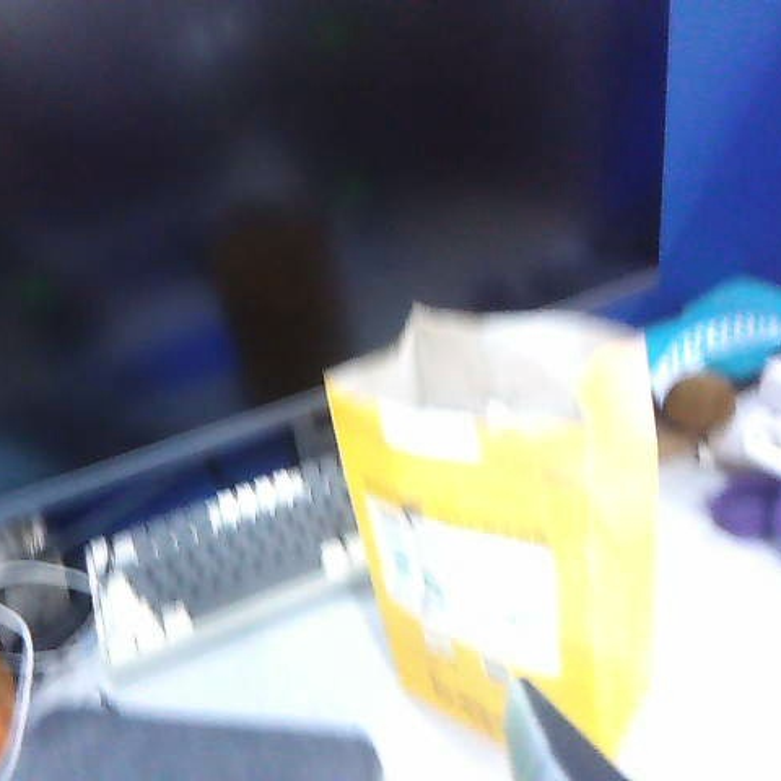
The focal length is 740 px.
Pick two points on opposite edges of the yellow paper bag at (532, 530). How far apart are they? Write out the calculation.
Real span ≈ 16.5 cm
Edges: (360, 525), (653, 535)
Span in pixels = √((653 − 360)² + (535 − 525)²) = 293 px
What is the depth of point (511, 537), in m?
0.383
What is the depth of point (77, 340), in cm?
51.4
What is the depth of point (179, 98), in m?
0.464
